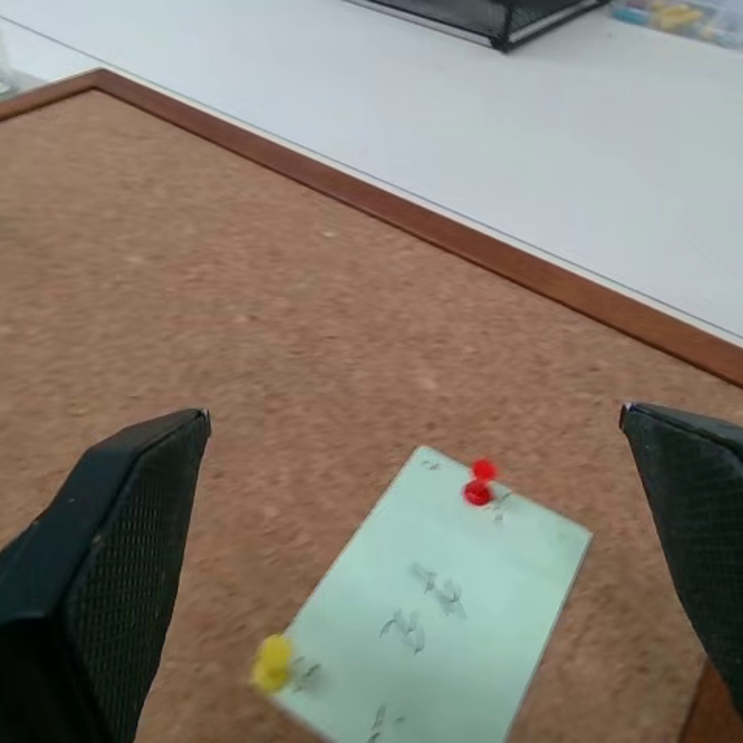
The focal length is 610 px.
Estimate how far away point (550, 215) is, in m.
0.271
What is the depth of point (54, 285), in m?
0.212
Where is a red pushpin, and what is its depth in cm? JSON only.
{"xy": [482, 482], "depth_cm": 16.2}
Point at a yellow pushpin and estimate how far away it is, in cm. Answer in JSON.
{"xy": [271, 663], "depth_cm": 12.0}
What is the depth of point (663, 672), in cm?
13.2
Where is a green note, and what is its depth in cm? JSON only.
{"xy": [435, 613], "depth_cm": 13.9}
